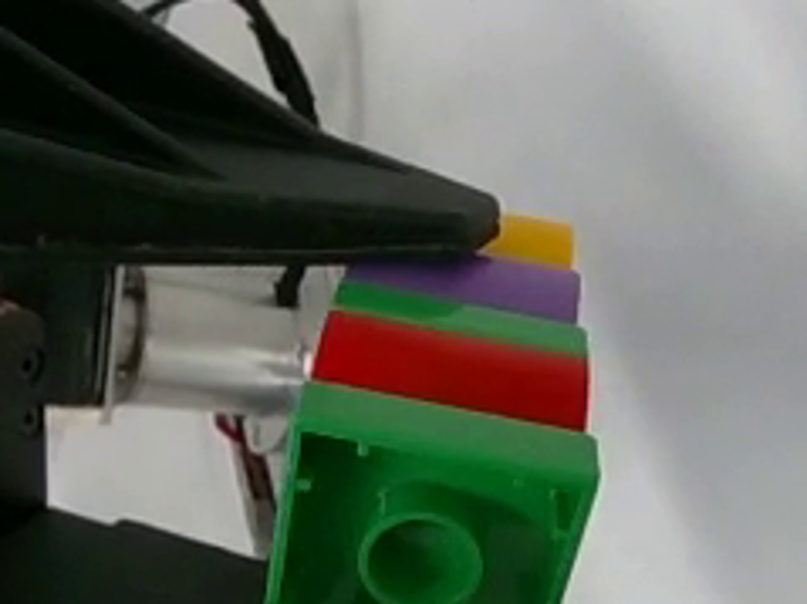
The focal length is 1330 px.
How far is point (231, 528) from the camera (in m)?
0.657
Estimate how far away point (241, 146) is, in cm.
18.3
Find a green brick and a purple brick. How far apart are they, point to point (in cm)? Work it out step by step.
Green brick: at (433, 521), depth ~ 13.5 cm
Purple brick: at (501, 285), depth ~ 17.2 cm
Offset in the image plane ~ 3.0 cm
Depth offset = 17.2 - 13.5 = 3.7 cm
Distance = sqrt(offset in the image plane**2 + depth offset**2) = sqrt(3.0**2 + 3.7**2) = 4.8 cm
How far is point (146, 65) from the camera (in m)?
0.194
